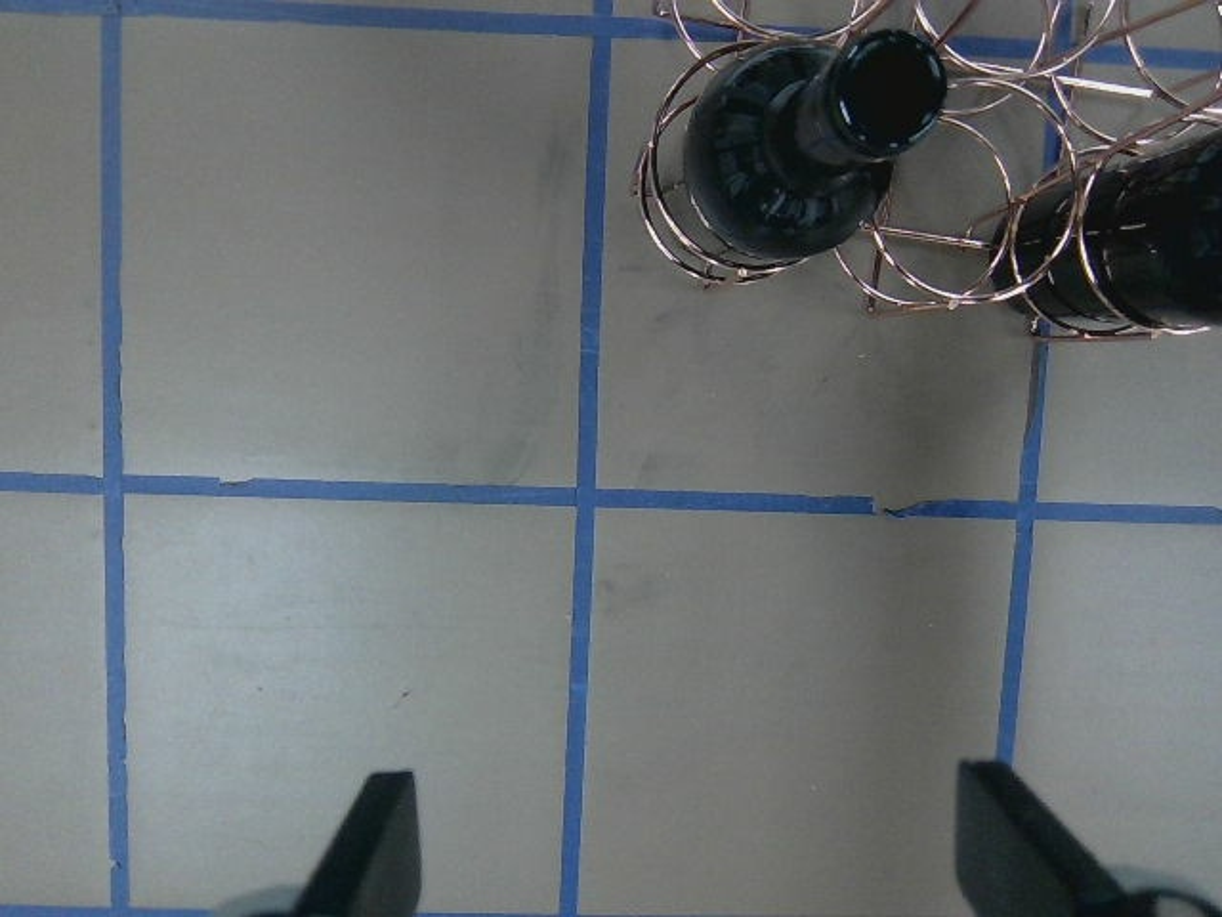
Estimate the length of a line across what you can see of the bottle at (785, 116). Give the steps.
Actual size: about 6.7 cm
Opposite edges: (720, 73), (886, 185)
Apparent size = sqrt((886 - 720)^2 + (185 - 73)^2) = 200 px
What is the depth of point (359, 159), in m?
0.443
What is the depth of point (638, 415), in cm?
46.2
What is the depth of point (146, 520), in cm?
45.8
